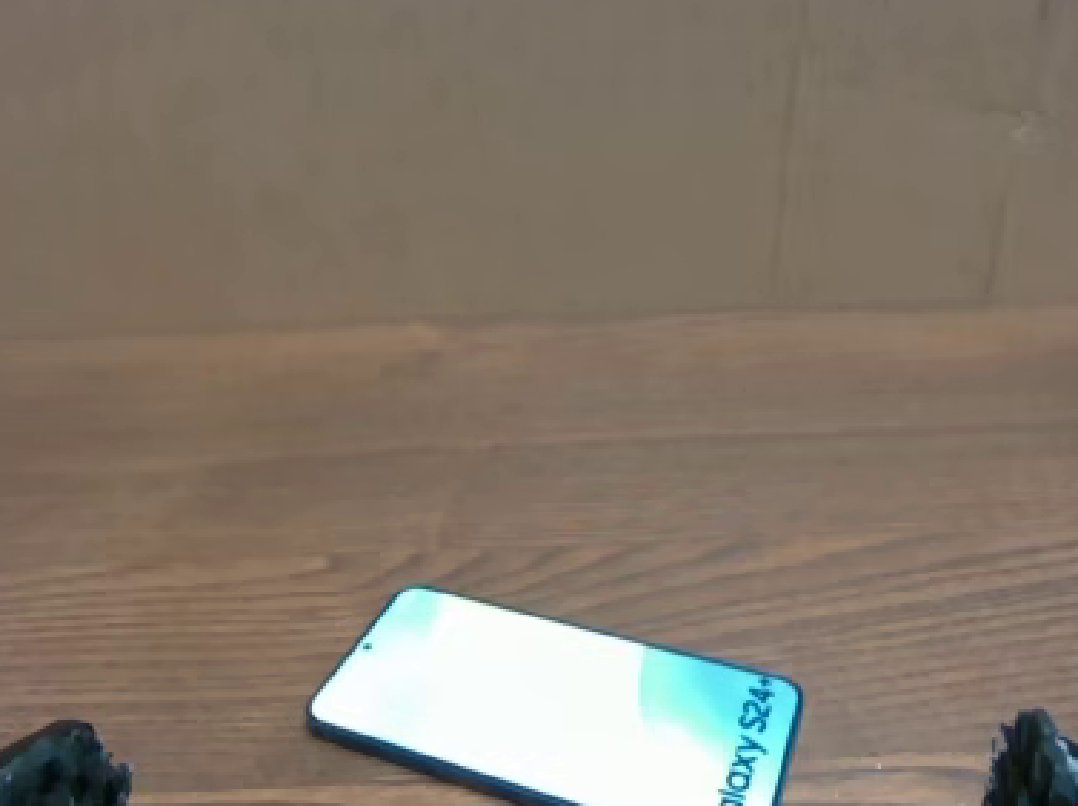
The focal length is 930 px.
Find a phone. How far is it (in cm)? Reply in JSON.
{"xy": [630, 733], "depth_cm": 29.9}
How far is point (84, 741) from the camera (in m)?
0.091
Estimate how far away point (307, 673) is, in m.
0.339
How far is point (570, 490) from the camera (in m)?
0.440
